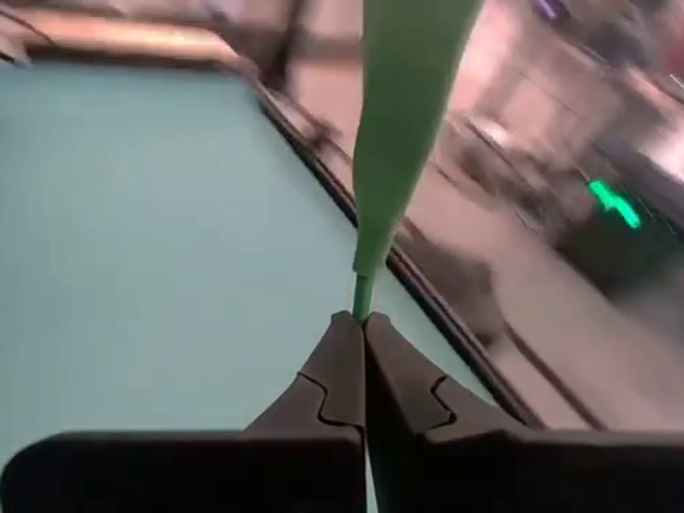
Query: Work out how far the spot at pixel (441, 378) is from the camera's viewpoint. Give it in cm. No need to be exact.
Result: 7 centimetres
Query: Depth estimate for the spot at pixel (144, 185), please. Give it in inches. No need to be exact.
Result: 18 inches
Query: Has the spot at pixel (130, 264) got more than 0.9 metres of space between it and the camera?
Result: No
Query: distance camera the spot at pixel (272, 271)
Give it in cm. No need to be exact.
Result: 44 centimetres
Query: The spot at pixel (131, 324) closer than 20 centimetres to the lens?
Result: No
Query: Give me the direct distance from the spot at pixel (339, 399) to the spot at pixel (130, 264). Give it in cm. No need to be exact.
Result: 36 centimetres
